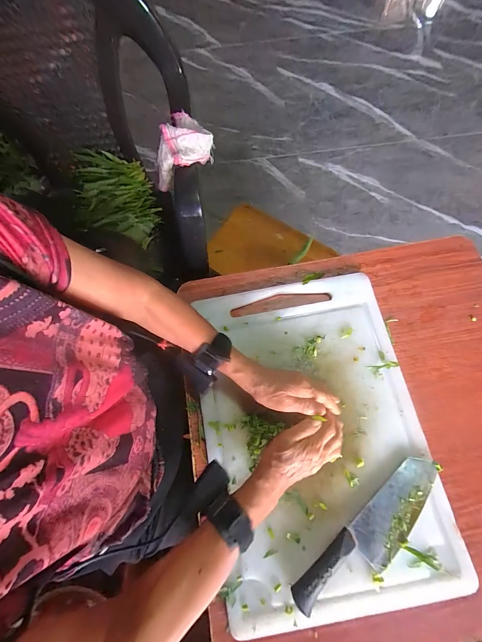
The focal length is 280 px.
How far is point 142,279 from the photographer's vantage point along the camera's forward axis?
0.377 m

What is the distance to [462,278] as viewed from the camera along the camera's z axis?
0.539 m

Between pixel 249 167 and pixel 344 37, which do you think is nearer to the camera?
pixel 249 167

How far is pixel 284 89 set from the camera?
127.4 cm

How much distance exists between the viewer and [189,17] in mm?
1344

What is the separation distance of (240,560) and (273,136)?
4.661 ft

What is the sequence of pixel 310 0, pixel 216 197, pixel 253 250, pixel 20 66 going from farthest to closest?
pixel 310 0
pixel 216 197
pixel 253 250
pixel 20 66

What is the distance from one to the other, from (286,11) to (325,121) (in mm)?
657

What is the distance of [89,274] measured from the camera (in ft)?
1.007

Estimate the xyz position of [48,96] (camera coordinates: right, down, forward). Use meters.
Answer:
(-0.379, -0.442, 0.554)

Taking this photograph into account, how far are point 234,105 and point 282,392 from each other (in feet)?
4.596

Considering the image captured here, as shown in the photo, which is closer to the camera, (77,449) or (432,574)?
(77,449)

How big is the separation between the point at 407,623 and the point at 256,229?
0.850 metres

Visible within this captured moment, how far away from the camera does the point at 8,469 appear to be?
0.652 feet

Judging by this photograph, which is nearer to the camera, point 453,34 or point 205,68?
point 205,68

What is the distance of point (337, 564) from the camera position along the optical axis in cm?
38.5

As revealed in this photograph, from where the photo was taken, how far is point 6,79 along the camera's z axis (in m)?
0.531

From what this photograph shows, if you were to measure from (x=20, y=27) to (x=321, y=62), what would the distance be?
1.360 m

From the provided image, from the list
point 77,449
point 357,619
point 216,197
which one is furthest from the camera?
point 216,197

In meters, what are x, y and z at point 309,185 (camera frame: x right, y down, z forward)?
(0.288, -0.571, 1.187)

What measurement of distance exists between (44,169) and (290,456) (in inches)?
31.87

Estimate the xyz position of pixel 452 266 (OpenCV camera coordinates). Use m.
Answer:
(0.412, -0.107, 0.549)

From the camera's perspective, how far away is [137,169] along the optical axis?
657mm
